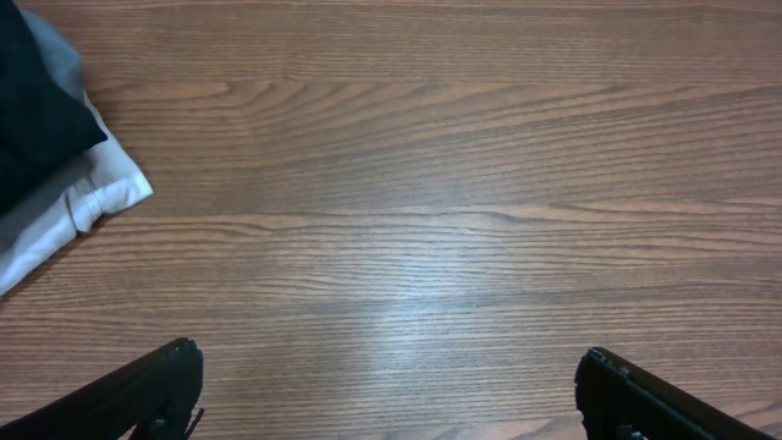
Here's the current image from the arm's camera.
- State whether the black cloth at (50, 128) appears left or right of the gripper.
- Left
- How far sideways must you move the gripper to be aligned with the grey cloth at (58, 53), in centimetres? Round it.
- Left: 22 cm
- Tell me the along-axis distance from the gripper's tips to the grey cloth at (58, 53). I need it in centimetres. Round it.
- 21 cm
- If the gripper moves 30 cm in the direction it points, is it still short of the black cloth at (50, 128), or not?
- No
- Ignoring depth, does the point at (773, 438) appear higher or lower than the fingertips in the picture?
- Lower
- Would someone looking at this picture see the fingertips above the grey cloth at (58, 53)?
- No
